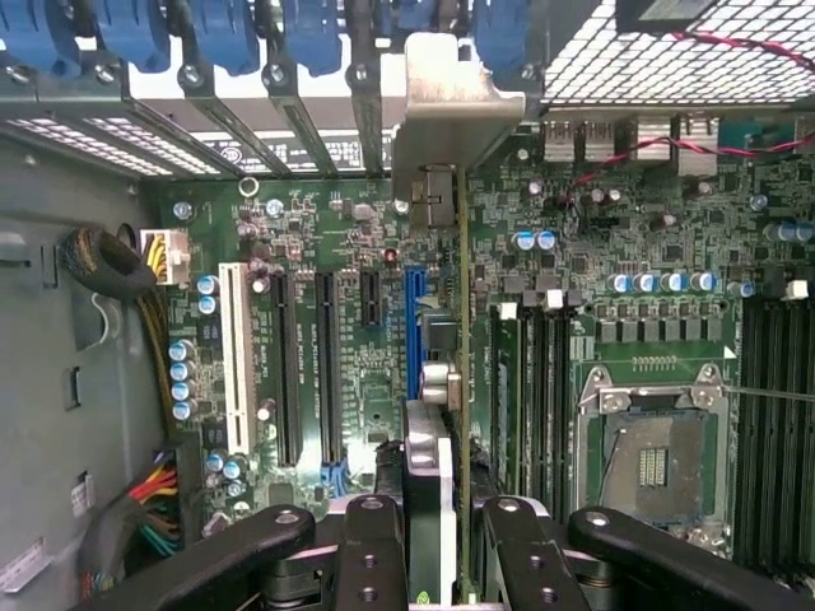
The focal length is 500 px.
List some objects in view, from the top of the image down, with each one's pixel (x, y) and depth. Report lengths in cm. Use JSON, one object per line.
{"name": "blue plastic clip", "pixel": [311, 27], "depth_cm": 10.8}
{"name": "blue plastic clip", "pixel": [499, 27], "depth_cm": 10.8}
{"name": "blue plastic clip", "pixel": [136, 32], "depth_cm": 10.7}
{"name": "blue plastic clip", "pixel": [38, 35], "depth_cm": 10.6}
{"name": "blue plastic clip", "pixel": [226, 35], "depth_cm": 10.7}
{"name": "blue silver capacitor", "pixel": [545, 239], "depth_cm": 22.5}
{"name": "white PCI slot", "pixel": [233, 278], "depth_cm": 21.8}
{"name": "blue PCIe slot", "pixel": [414, 278], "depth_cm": 22.6}
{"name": "blue silver capacitor", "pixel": [704, 280], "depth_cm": 23.2}
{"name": "blue silver capacitor", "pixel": [670, 281], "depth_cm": 23.0}
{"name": "black PCIe slot", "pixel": [325, 283], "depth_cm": 22.4}
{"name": "blue silver capacitor", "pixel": [618, 283], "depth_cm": 23.0}
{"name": "blue silver capacitor", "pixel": [205, 285], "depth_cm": 22.4}
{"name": "blue silver capacitor", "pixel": [208, 304], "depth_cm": 22.4}
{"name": "green computer motherboard", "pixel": [605, 315], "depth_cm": 23.9}
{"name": "blue silver capacitor", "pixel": [181, 350], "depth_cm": 22.5}
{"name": "black PCIe slot", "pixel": [284, 374], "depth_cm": 23.3}
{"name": "blue silver capacitor", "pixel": [181, 391], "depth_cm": 22.6}
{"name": "blue silver capacitor", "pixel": [182, 410], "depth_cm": 22.7}

